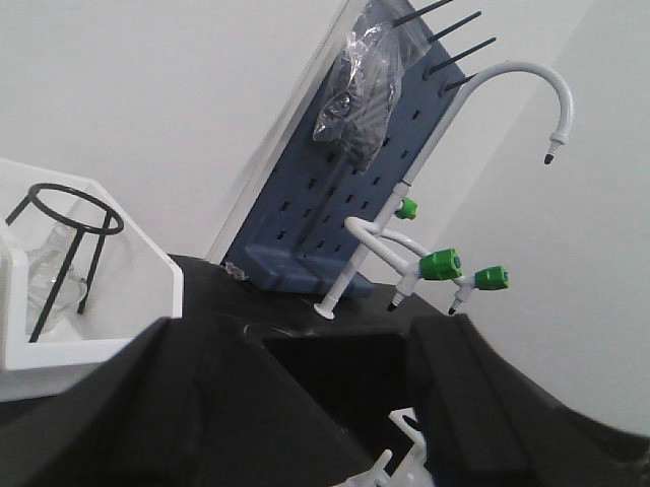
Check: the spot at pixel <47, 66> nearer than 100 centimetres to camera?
yes
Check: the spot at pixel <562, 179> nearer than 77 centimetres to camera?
no
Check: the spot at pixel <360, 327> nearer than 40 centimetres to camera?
no
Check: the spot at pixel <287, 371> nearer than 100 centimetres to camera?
yes
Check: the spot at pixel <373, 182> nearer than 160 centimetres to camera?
yes
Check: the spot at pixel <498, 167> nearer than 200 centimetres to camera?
yes
